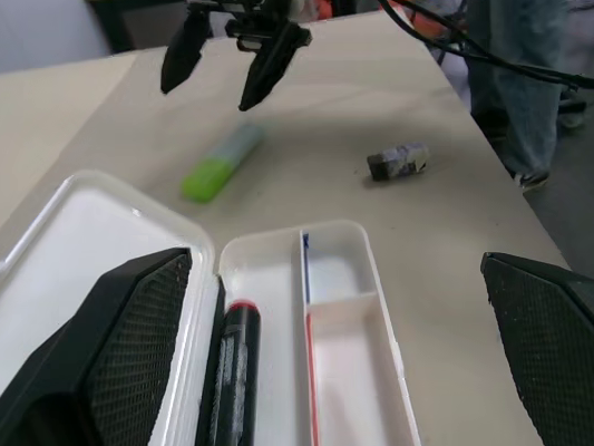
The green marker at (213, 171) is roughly 0.02 meters across.
